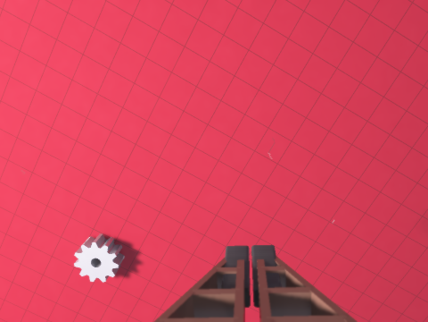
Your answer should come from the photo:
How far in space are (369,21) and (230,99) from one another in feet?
0.33

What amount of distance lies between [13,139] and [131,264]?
0.12m

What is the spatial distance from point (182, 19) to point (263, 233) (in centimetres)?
15.5

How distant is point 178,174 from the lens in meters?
0.24

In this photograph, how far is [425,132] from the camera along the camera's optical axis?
0.22m

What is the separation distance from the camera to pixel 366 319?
26.4 cm

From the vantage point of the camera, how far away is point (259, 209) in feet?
0.81

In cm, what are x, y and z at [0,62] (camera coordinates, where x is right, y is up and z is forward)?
(-13.8, 6.4, 23.5)

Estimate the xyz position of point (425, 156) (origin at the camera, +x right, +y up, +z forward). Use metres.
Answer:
(0.144, 0.003, 0.228)

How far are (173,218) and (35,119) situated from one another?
0.379 ft

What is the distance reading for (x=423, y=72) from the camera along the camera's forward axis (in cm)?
21.4

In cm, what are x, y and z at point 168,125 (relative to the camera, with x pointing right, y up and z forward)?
(-3.1, 2.4, 23.7)

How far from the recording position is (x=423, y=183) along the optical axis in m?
0.23

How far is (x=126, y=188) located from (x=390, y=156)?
0.608ft

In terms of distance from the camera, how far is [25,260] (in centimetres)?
27.3

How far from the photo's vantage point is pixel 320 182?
0.24m

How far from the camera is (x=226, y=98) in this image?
22.9 centimetres
